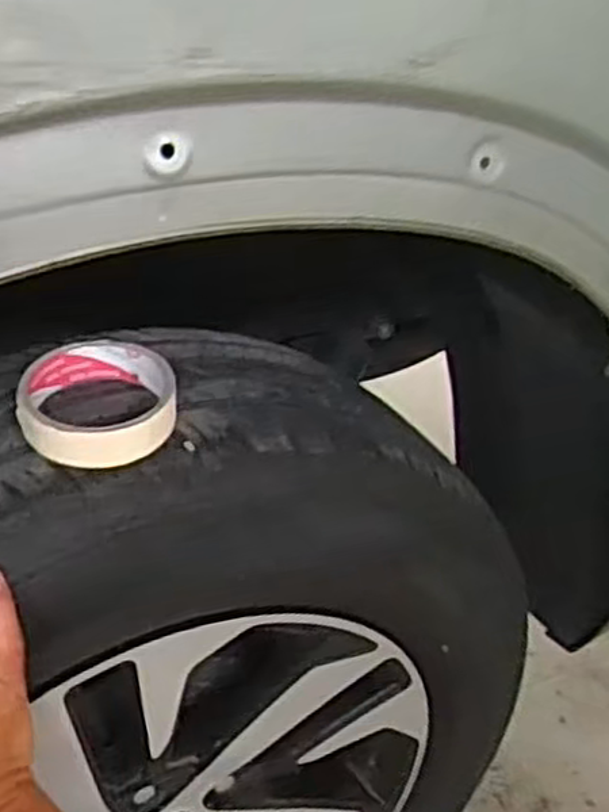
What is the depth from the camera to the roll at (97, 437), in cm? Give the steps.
Edge pixels: (15, 404), (177, 404)
Actual size across the view ≈ 9.0 cm
Size in the image = 177 − 15 = 162 px
Focal length ≈ 960 px
Depth = focal length × actual size / size in the image = 960 × 9.0 / 162 = 53.3 cm
